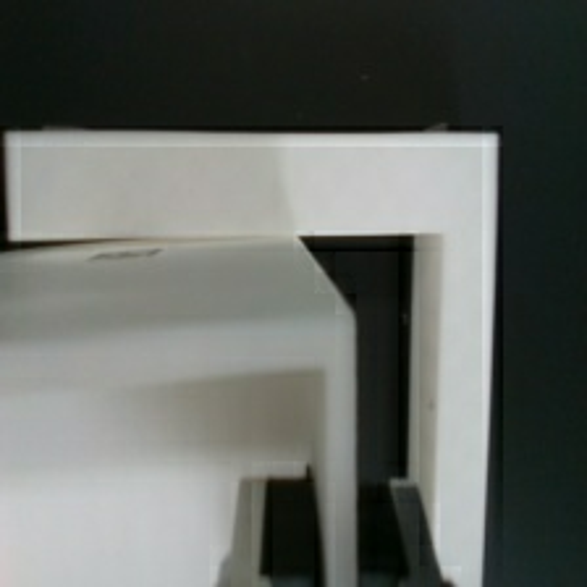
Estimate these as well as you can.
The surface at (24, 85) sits 165 millimetres from the camera.
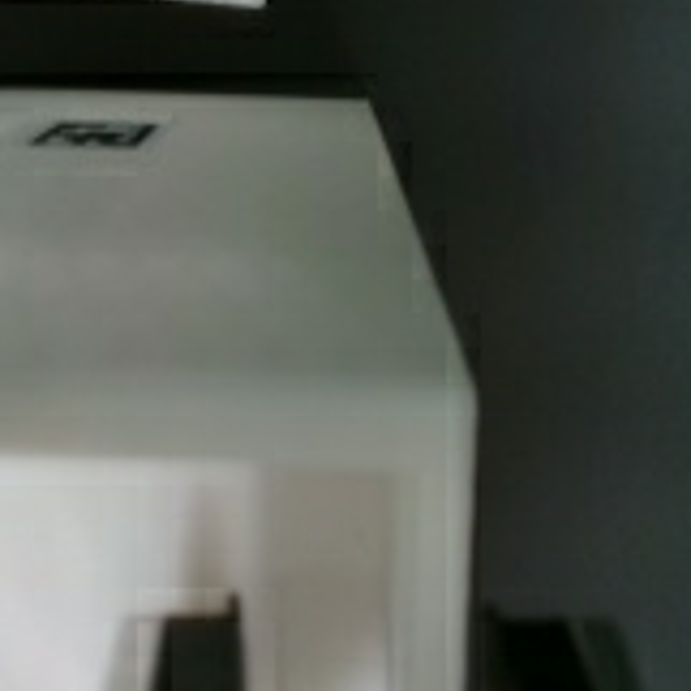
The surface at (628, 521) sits 198 millimetres from the camera.
